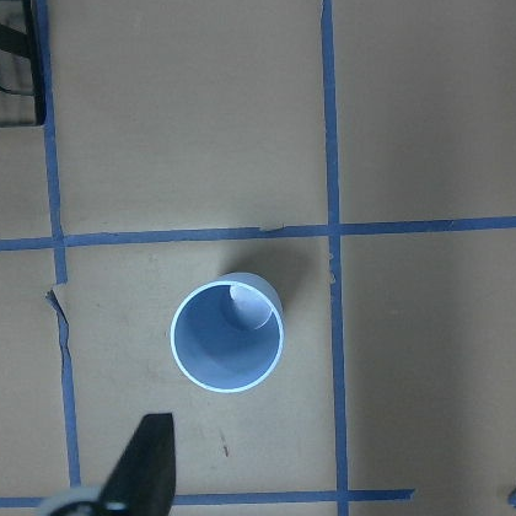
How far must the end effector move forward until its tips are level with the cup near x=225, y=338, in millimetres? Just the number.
303

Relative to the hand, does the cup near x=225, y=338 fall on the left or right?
left

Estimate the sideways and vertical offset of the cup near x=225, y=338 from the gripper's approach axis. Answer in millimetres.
left by 76, then down by 72

